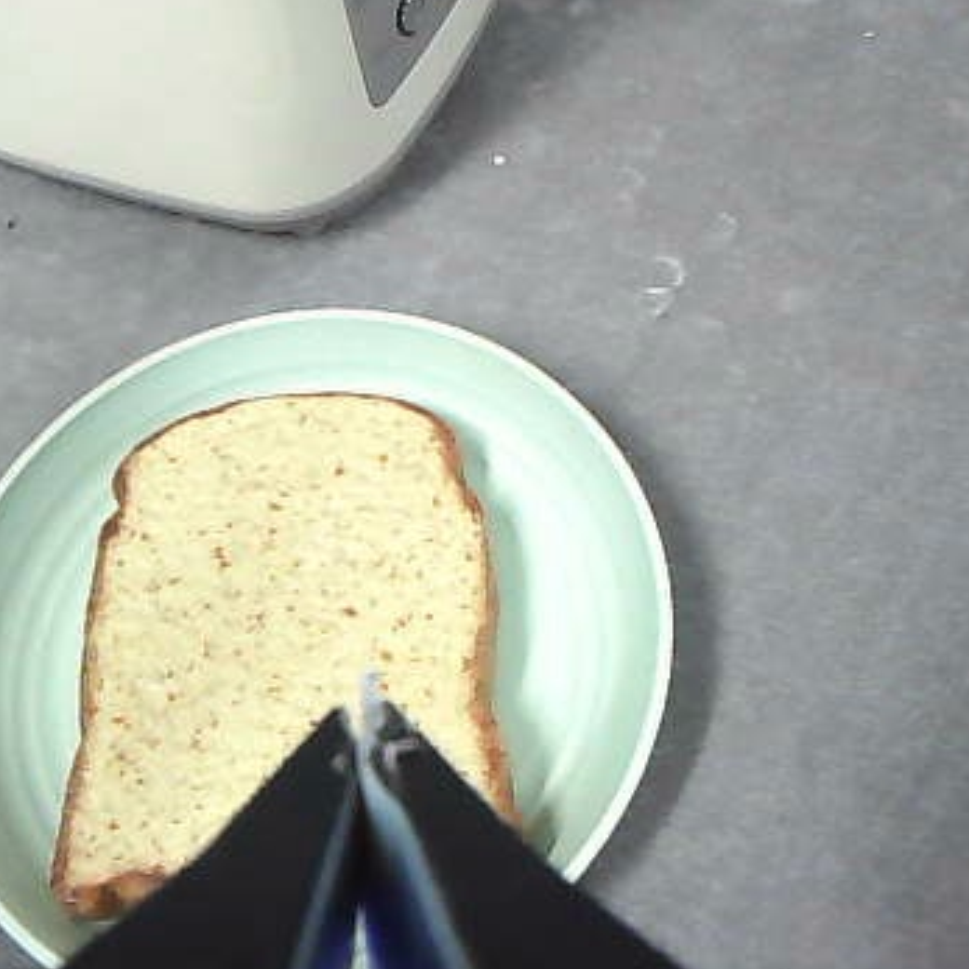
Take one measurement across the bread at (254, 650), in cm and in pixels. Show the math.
Real span ≈ 11.0 cm
Opposite edges: (81, 667), (492, 627)
Span in pixels = √((492 - 81)² + (667 - 627)²) = 413 px
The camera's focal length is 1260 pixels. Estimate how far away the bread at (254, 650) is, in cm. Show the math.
Depth = focal length · real span / span in pixels = 1260 · 11.0 / 413 = 33.6 cm
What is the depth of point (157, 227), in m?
0.442
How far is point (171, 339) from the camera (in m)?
0.418
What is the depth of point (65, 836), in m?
0.315
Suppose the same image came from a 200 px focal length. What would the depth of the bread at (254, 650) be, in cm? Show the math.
Depth = focal length · real span / span in pixels = 200 · 11.0 / 413 = 5.3 cm
